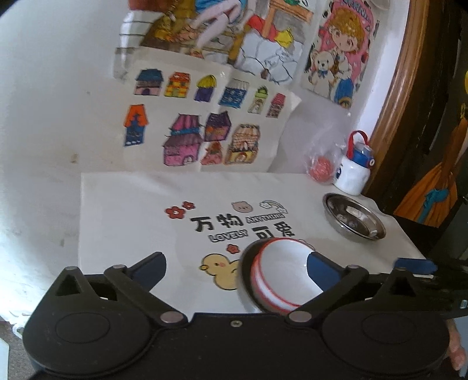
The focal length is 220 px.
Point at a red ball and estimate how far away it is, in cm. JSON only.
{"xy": [321, 170], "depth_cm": 58.8}
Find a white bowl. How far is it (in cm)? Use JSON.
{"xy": [281, 264], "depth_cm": 23.4}
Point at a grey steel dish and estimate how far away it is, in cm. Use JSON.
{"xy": [347, 215], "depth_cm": 47.1}
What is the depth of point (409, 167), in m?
0.696
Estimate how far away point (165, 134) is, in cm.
38.4
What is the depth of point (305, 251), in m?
0.247
